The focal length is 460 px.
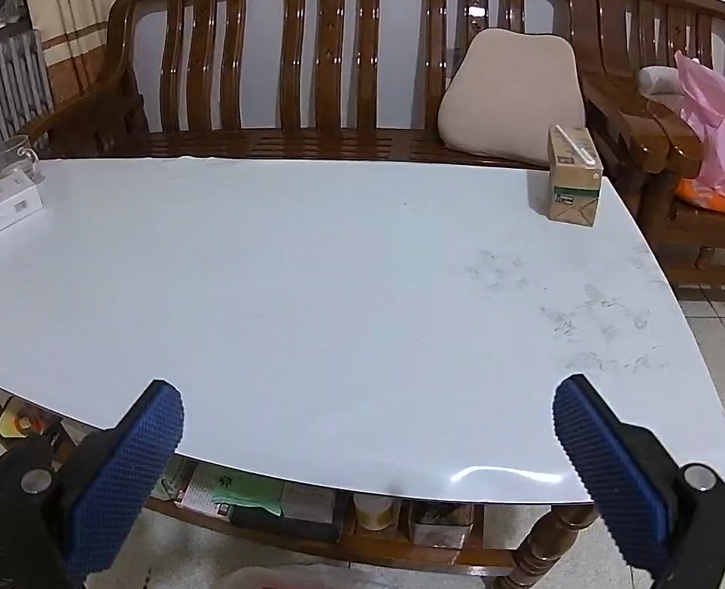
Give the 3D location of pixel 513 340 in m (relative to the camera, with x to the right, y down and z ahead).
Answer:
(0.123, 0.039, 0.365)

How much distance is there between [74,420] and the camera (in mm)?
316

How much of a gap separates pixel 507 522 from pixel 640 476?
0.79 m

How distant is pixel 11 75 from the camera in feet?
3.38

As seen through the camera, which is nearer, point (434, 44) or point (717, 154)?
point (717, 154)

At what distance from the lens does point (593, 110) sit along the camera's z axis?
1.02 metres

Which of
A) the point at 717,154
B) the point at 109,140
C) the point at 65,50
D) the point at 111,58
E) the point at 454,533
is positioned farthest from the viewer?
the point at 109,140

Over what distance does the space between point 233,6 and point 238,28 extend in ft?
0.29

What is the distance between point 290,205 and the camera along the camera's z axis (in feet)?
1.83

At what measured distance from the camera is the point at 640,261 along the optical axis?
43.6 cm

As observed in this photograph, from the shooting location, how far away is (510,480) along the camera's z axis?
0.891 ft

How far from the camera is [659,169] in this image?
0.78 metres

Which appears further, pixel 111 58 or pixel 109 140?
pixel 109 140

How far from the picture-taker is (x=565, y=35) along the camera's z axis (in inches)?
47.07

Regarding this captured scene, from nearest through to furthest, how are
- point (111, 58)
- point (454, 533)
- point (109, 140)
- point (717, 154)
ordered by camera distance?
1. point (454, 533)
2. point (717, 154)
3. point (111, 58)
4. point (109, 140)

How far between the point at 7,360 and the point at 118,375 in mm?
144

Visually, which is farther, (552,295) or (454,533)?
(454,533)

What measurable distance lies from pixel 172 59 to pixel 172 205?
1.19 metres

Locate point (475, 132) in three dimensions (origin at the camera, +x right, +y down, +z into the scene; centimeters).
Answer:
(30.8, -43.9, 118.3)

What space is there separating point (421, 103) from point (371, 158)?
1.262 feet

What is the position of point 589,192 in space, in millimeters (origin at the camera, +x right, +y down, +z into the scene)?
(254, -111, 467)

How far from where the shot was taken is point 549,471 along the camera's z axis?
0.27 metres

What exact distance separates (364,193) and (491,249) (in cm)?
18.8
